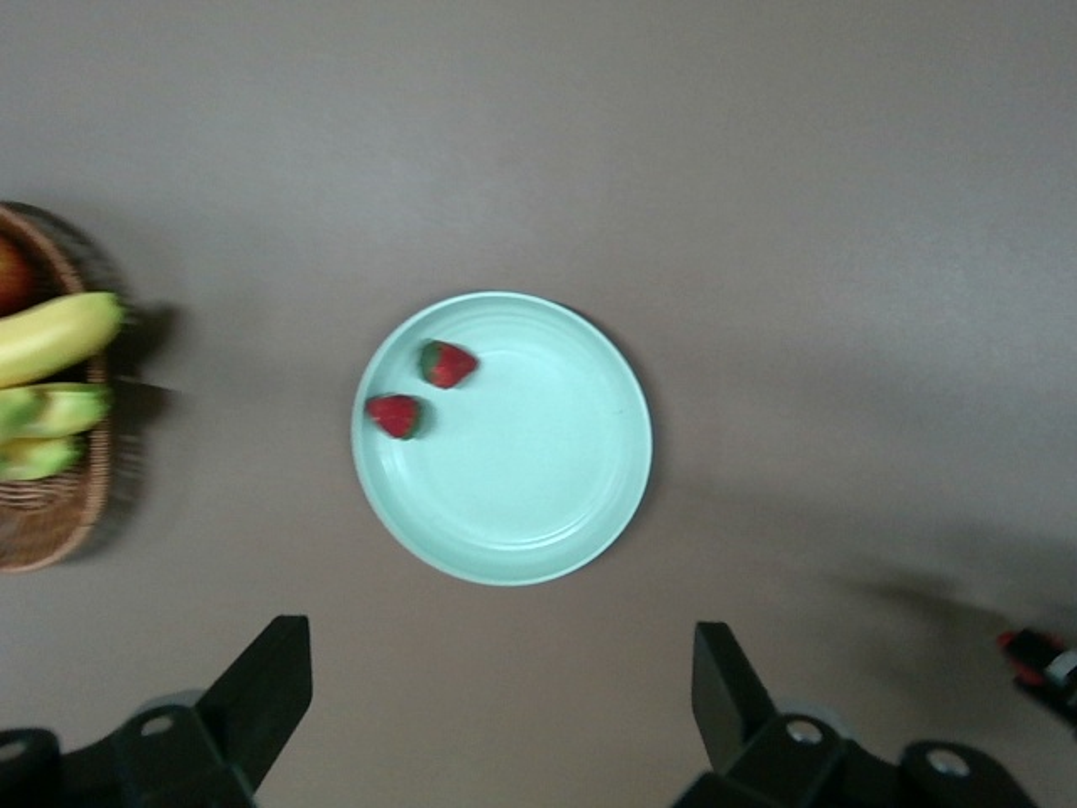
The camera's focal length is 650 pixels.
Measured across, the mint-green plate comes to 198 millimetres.
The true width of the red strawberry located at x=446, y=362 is 32 millimetres.
